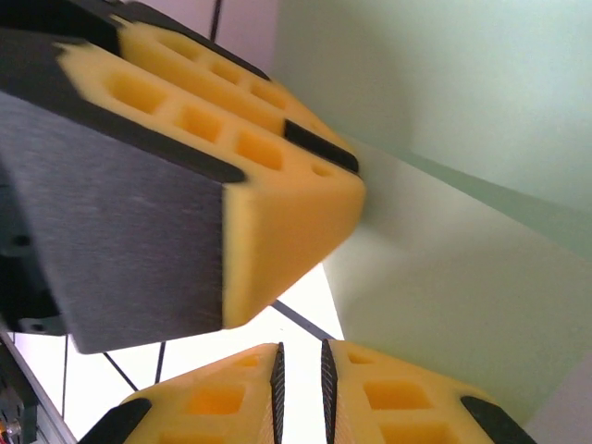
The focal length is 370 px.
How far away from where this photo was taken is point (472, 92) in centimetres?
8.2

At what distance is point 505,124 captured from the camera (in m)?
0.08

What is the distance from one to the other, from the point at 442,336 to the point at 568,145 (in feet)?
0.17

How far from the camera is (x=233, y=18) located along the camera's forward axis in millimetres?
121

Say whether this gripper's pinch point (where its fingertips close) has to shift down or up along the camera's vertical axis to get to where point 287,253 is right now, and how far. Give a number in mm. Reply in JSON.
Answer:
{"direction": "up", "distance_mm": 29}

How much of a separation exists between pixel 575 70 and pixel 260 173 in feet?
0.21

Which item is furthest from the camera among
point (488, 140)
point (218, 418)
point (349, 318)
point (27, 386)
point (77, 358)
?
point (27, 386)

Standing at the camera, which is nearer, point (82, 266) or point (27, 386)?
point (82, 266)

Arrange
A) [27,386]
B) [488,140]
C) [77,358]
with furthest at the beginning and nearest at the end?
[27,386]
[77,358]
[488,140]

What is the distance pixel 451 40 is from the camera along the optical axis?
83mm

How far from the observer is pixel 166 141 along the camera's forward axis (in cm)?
5.5

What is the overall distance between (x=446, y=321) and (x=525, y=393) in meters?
0.02

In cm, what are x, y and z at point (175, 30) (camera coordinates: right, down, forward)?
(-3.0, -4.9, 9.1)

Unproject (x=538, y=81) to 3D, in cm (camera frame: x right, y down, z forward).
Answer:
(5.0, -3.0, 7.4)

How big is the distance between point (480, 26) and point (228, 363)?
0.09 m

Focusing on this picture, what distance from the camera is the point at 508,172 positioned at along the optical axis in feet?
0.26

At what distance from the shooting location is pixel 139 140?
2.05 inches

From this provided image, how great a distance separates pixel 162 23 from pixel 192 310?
0.233 feet

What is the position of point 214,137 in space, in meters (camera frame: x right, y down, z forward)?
(-0.016, -0.017, 0.070)

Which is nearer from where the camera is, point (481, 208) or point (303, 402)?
point (481, 208)

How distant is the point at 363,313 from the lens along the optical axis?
10.6 centimetres

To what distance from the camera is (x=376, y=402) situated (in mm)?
71

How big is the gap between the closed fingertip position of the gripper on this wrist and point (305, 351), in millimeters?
29

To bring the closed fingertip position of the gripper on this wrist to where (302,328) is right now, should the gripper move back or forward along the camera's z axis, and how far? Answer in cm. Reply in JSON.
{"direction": "forward", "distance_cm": 2.8}

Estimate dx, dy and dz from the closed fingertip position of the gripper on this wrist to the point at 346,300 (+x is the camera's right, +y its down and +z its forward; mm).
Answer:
(13, -12, 16)

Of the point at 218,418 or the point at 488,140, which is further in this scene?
the point at 488,140

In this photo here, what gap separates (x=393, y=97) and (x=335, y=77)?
0.02 m
